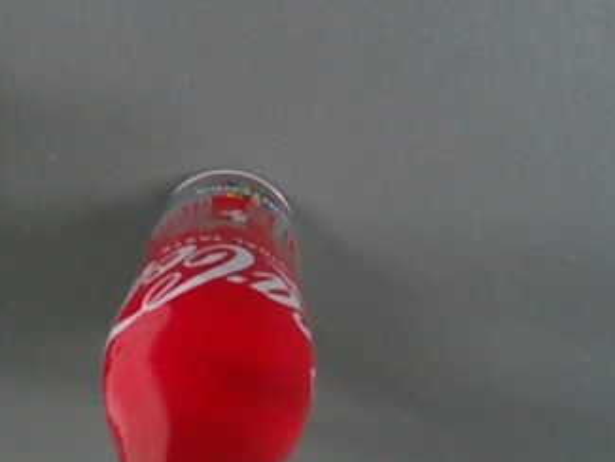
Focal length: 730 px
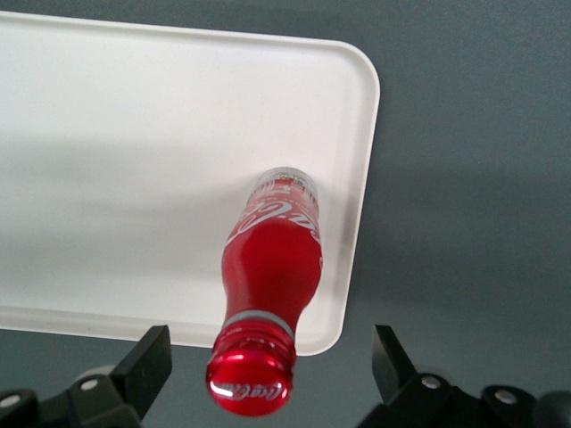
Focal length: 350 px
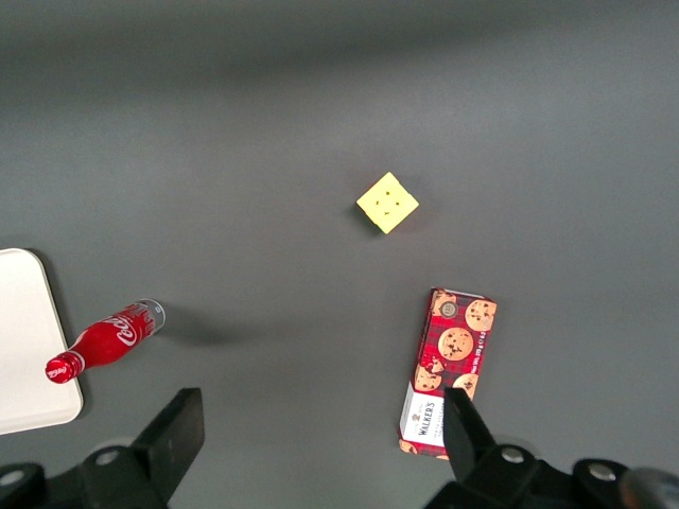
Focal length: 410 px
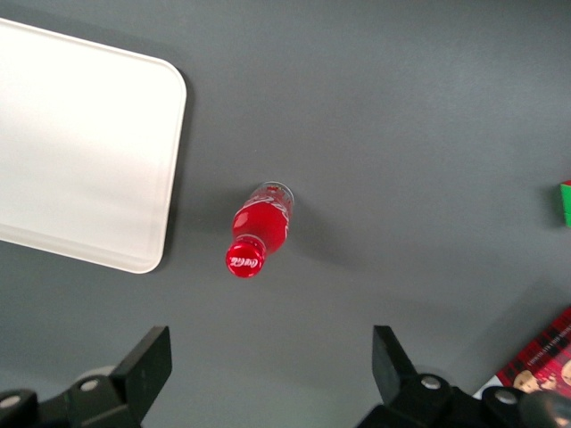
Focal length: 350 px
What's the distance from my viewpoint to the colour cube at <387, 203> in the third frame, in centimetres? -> 51.2
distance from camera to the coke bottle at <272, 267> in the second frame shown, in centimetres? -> 15.0
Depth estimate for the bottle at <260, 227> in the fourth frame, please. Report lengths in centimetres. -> 28.6
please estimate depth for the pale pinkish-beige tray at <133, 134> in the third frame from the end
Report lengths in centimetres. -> 26.3
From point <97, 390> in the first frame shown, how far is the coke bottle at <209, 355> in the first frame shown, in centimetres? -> 16.3
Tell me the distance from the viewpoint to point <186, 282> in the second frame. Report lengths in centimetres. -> 31.0
